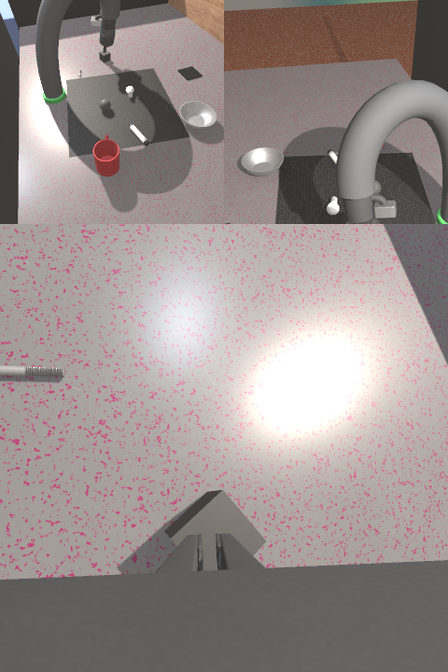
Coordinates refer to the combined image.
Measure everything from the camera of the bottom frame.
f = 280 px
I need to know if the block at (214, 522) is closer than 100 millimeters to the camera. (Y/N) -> N
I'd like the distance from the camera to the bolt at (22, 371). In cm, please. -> approx. 17 centimeters
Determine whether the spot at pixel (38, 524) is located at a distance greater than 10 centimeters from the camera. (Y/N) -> Y
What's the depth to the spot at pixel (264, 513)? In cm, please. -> approx. 21 centimeters
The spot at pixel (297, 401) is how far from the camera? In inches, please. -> approx. 9 inches
